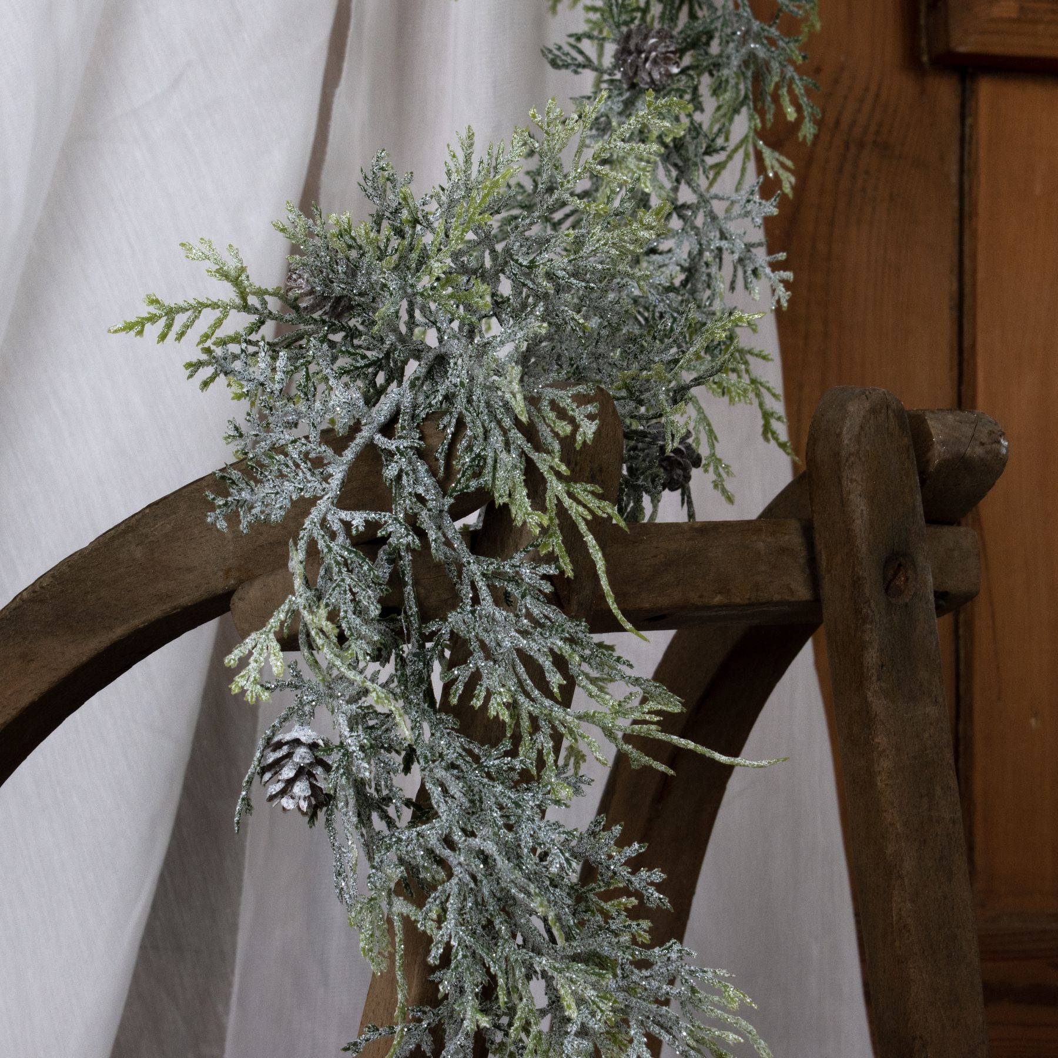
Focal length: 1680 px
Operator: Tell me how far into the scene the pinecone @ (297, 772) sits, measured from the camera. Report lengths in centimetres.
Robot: 56.4
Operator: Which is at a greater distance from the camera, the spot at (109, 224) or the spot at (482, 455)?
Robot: spot at (109, 224)
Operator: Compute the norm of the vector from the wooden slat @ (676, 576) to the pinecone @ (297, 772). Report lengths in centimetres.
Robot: 16.2
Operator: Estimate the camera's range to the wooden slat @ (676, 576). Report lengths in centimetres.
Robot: 63.1
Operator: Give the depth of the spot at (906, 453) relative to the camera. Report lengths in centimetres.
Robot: 65.3
